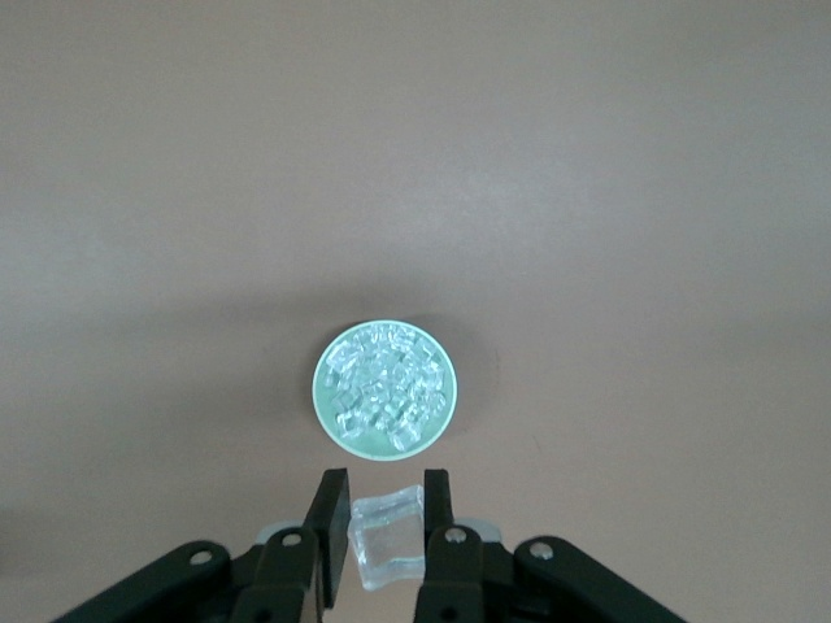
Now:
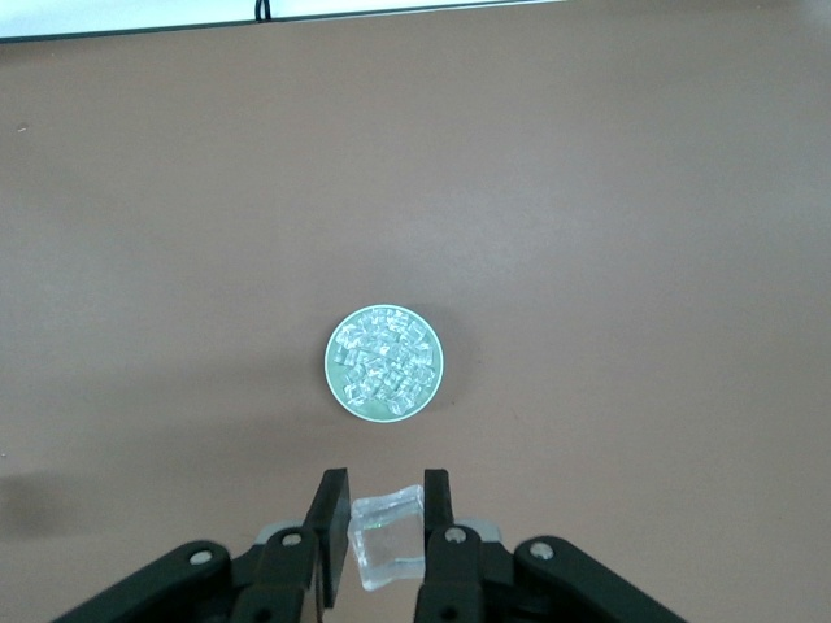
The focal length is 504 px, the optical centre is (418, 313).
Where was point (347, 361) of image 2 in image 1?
[340, 384]
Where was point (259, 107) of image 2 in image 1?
[229, 68]
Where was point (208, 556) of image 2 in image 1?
on the gripper
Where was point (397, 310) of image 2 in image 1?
[401, 326]
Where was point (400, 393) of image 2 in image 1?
[404, 424]
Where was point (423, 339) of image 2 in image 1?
[432, 359]
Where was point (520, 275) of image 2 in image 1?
[549, 281]
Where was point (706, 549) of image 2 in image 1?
[752, 594]
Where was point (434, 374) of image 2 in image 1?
[445, 401]
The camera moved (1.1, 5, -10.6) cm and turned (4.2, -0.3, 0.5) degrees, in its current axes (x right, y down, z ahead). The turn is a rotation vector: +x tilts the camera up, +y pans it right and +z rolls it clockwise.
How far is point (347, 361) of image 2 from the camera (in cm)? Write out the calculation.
In image 1: (340, 384)
Lens distortion: small
Corrected for the turn = (340, 384) rotated by (-4.2, 0.3, -0.5) degrees = (342, 423)
Parallax in y = 423 - 361 = 62 px
Pixels from centre = 423 - 313 = 110 px
Depth = (focal length · move down - pixels from centre · move ahead) / parallax = (504 · 5 - 110 · (-10.6)) / 62 = (2520 - (-1166)) / 62 = 3686 / 62 = 59.5 cm
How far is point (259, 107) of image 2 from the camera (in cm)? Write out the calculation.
In image 1: (229, 68)
Lens distortion: small
Corrected for the turn = (229, 68) rotated by (-4.2, 0.3, -0.5) degrees = (236, 114)
Parallax in x = 236 - 259 = -23 px
Pixels from centre = 236 - 418 = -182 px
Depth = (focal length · move right - pixels from centre · move ahead) / parallax = (504 · 1.1 - (-182) · (-10.6)) / (-23) = (554.4 - 1929.2) / (-23) = -1374.8 / (-23) = 59.8 cm
